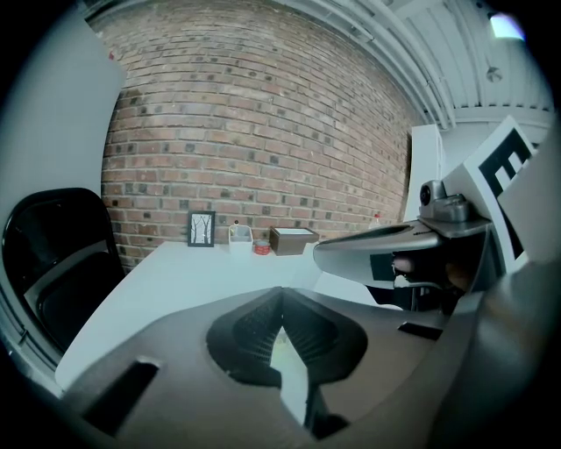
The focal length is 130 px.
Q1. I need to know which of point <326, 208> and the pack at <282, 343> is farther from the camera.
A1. point <326, 208>

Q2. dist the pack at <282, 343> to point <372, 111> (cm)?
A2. 131

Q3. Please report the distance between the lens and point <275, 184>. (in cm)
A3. 59

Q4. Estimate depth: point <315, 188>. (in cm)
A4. 67

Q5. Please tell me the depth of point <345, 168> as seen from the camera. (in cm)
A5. 71

